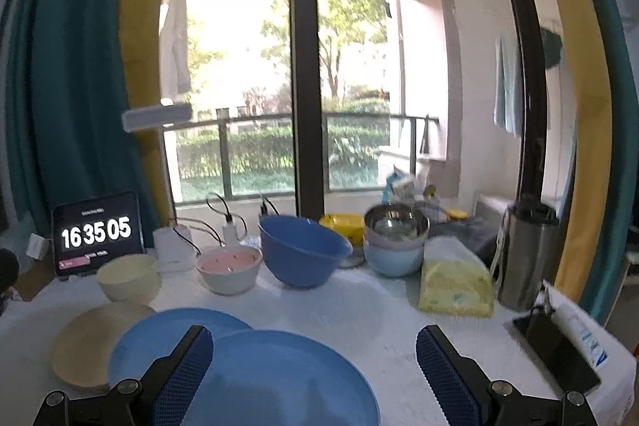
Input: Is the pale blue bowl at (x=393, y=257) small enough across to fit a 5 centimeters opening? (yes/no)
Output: no
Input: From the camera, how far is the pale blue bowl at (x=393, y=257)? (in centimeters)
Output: I'd estimate 46.5 centimeters.
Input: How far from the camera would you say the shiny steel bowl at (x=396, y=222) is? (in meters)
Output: 0.518 meters from the camera.
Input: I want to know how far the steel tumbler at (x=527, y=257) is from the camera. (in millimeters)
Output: It's 335 millimeters away.
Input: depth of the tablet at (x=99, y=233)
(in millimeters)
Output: Somewhere near 536 millimeters.
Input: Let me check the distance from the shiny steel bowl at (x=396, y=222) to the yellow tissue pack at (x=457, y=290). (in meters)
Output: That's roughly 0.181 meters.
